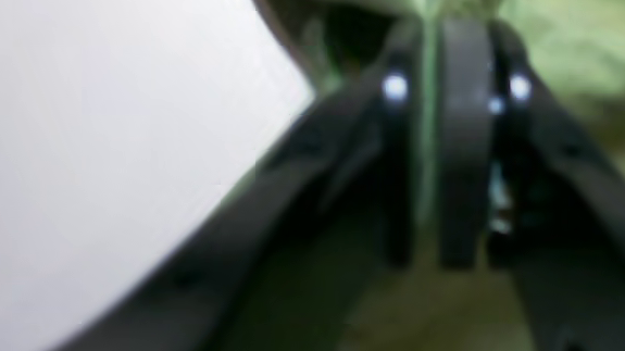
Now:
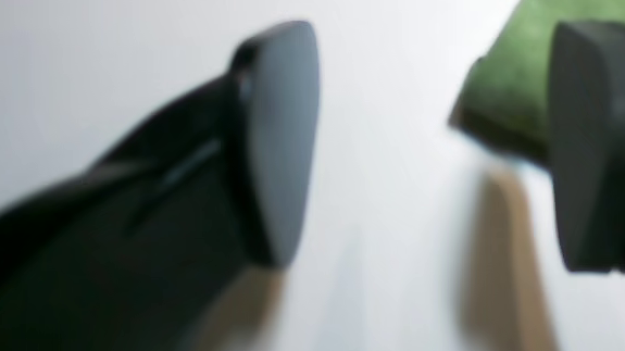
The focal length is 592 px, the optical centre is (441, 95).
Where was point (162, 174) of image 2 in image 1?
on the gripper
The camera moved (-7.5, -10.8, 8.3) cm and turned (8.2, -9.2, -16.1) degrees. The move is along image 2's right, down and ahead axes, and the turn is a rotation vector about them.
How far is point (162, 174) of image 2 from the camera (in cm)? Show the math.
In image 1: it moves with the camera, so can't triangulate
Depth: about 7.0 cm
